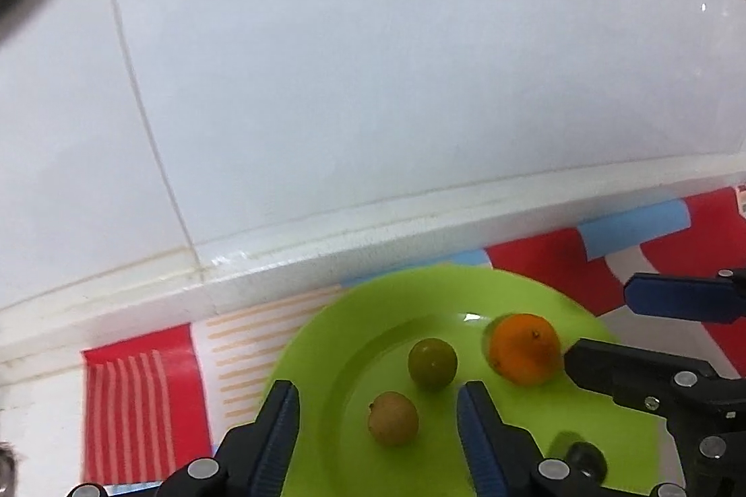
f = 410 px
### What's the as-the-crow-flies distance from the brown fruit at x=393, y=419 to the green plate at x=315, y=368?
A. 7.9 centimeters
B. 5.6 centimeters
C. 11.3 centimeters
B

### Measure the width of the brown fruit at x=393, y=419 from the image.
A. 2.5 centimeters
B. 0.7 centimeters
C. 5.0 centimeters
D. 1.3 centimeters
A

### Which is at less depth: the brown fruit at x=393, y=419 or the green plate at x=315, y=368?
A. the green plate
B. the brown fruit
B

